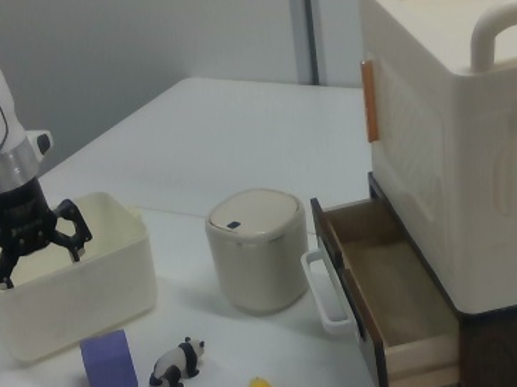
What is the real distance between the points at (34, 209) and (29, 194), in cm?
2.3
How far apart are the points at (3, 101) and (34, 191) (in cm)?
12.4
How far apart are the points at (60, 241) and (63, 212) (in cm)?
3.8
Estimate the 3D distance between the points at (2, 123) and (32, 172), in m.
0.097
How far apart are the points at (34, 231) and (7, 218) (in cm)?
5.3
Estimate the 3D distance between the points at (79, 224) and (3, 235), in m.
0.100
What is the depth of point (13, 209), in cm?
107.6
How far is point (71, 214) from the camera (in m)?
1.146
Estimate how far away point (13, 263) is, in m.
1.127
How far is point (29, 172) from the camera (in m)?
1.067
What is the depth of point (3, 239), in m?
1.112
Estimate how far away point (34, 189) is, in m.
1.089
